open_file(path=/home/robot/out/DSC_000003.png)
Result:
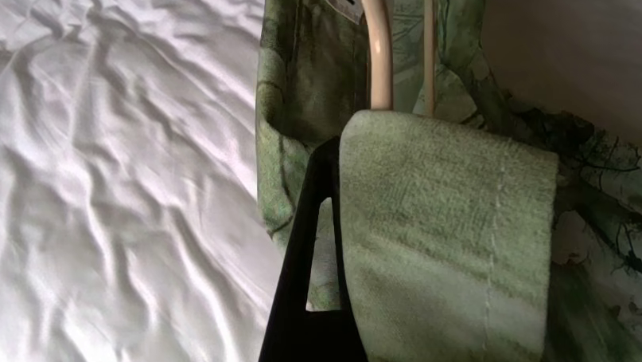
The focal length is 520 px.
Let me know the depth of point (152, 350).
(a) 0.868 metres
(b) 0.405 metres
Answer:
b
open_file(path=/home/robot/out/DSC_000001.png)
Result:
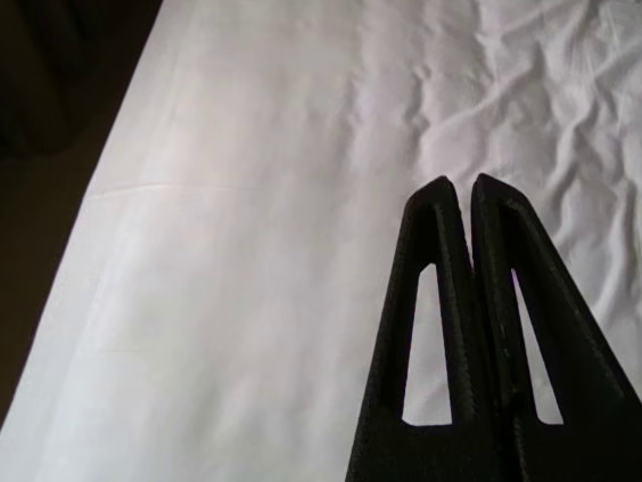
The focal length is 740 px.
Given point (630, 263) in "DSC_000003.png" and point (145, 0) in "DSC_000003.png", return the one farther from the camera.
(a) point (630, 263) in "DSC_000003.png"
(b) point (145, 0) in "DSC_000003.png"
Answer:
b
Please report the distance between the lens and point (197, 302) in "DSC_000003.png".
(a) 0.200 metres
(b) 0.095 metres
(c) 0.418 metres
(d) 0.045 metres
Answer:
c
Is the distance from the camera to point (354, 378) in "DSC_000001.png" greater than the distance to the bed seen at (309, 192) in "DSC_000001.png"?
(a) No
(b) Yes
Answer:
a
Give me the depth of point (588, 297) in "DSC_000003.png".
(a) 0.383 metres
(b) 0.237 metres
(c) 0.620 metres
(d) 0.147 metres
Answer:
a
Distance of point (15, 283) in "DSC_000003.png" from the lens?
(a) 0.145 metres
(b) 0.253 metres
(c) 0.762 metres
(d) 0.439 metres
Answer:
d
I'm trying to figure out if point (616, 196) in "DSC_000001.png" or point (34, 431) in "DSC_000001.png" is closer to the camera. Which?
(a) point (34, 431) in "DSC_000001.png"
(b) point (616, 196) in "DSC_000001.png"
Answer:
a
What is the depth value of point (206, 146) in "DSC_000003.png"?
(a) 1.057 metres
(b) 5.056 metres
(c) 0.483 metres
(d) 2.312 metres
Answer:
c
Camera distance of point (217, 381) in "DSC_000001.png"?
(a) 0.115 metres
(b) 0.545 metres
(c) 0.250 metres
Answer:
b
